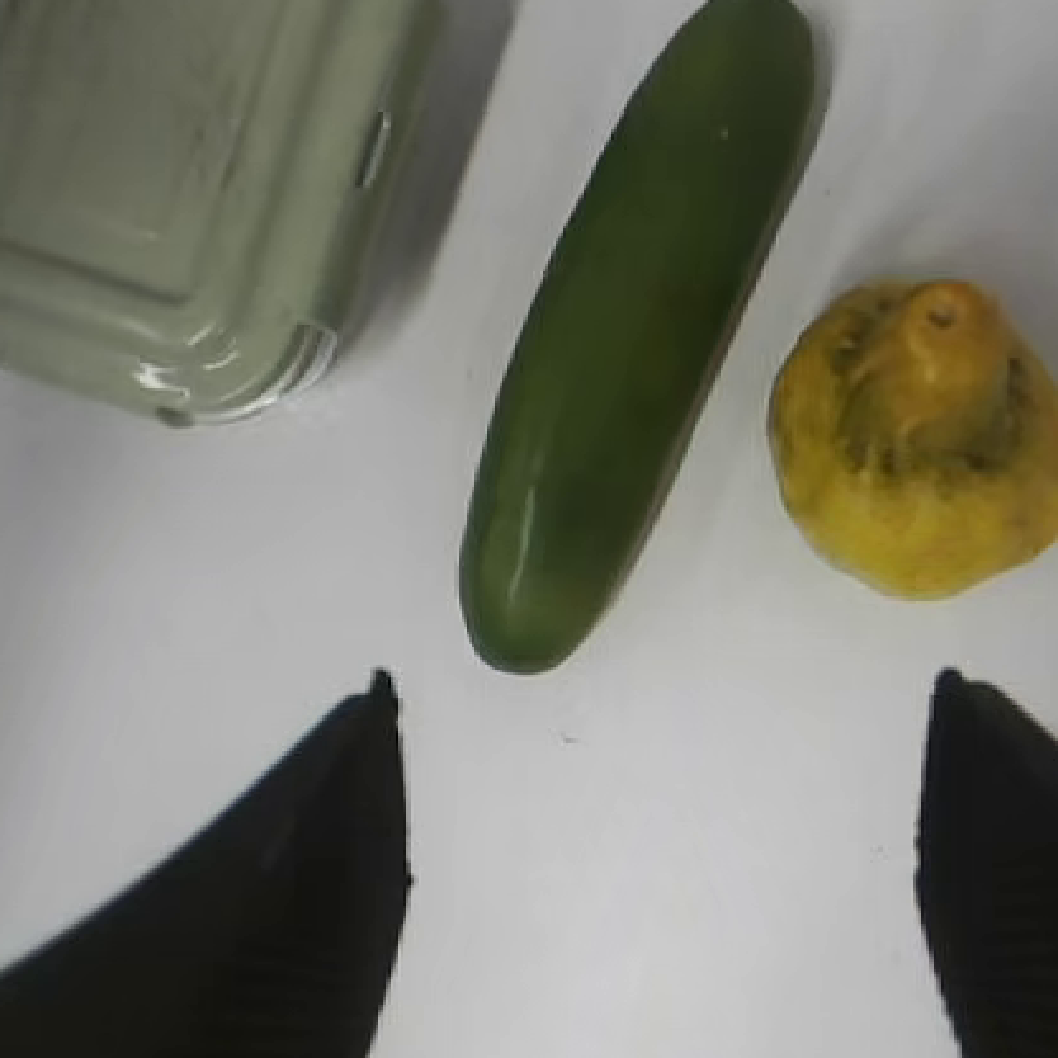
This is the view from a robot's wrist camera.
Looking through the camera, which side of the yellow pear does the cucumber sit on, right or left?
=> Left
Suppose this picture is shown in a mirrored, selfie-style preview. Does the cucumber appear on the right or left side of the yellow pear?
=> Right
